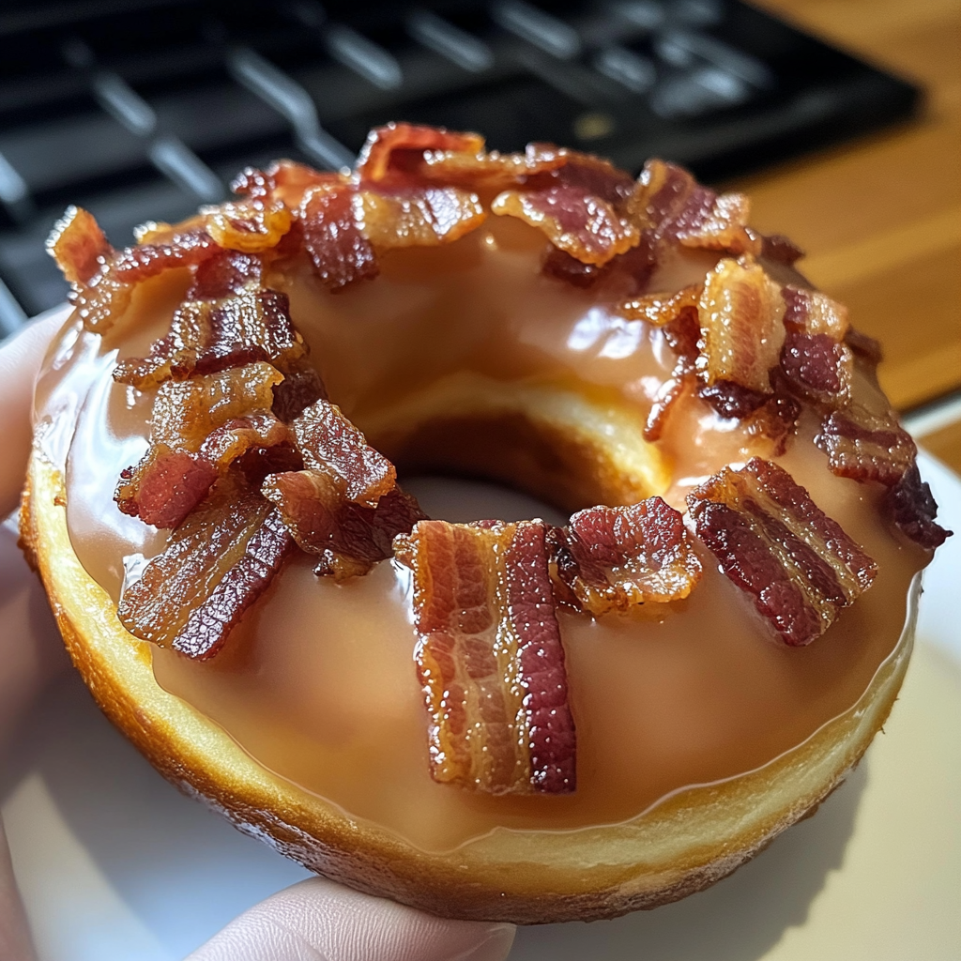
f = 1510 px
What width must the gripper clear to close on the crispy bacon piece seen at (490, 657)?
14 millimeters
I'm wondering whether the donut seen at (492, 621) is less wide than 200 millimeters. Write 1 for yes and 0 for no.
1
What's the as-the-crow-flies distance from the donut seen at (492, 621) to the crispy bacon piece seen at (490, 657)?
4 millimeters
